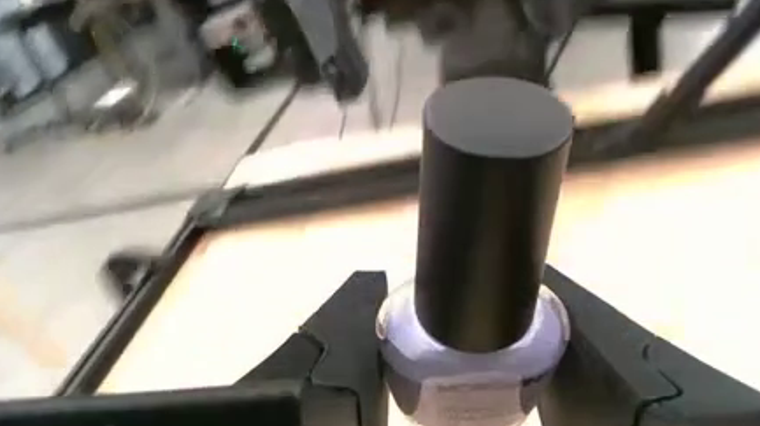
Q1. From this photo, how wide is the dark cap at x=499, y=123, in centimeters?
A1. A grasp on the dark cap at x=499, y=123 requires a jaw opening of about 1.6 centimeters.

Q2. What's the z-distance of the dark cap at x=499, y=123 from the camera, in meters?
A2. The camera is separated from the dark cap at x=499, y=123 by 0.065 meters.

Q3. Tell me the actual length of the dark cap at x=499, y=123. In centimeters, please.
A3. Based on the photo, the length of the dark cap at x=499, y=123 is estimated at 3.5 centimeters.

